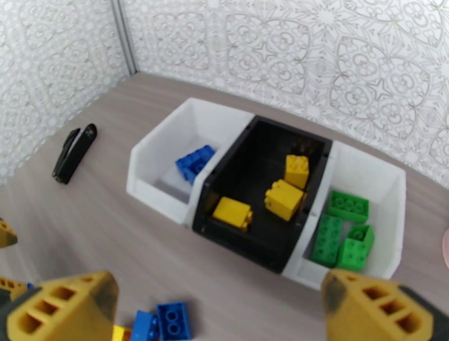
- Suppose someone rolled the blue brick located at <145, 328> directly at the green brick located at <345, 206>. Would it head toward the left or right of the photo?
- Right.
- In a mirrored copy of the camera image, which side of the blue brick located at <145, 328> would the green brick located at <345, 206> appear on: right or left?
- Left.
